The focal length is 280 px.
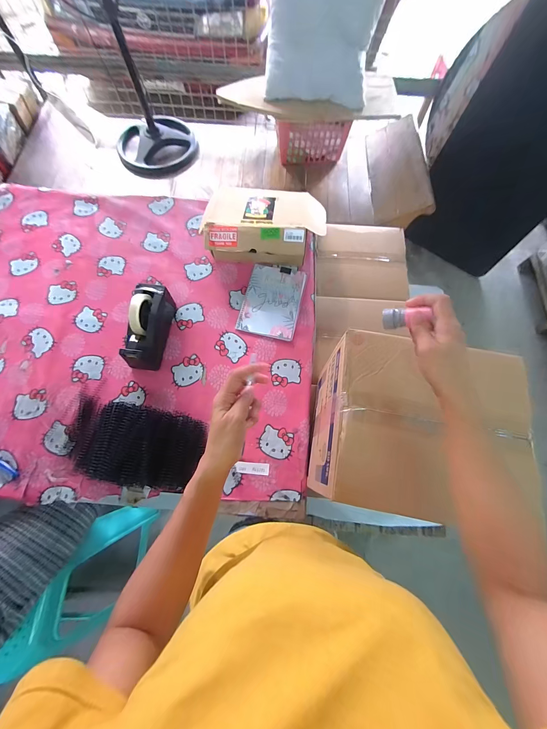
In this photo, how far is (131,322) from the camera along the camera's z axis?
67.3 cm

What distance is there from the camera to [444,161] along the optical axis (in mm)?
1672

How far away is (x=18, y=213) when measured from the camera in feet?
3.149

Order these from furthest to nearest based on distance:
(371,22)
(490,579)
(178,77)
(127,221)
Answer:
(178,77)
(371,22)
(127,221)
(490,579)

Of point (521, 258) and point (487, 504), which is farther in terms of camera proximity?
point (521, 258)

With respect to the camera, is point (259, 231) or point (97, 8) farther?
point (97, 8)

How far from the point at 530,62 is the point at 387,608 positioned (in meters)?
2.177

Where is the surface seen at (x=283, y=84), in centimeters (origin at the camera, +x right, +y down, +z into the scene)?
(4.8, -135.4, 136.6)

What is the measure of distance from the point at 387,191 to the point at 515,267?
1.339 m

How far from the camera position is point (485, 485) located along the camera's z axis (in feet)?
0.999

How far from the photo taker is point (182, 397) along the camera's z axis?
2.416 feet

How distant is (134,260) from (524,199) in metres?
2.063

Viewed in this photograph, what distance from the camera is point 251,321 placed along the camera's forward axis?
79.6cm

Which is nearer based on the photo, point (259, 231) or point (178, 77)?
point (259, 231)

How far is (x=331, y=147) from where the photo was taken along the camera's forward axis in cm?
156.2

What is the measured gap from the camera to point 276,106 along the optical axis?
56.23 inches

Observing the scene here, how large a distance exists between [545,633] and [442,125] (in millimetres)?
2201

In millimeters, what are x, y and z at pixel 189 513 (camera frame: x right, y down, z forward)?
(-101, 179, 339)

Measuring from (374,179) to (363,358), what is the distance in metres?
1.569

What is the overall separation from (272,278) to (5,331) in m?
0.779

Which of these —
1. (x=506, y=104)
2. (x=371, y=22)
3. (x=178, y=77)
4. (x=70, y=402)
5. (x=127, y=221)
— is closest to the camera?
(x=70, y=402)

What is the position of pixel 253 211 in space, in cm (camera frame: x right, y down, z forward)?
(-5.5, -43.0, 79.4)

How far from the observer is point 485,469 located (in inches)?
12.12
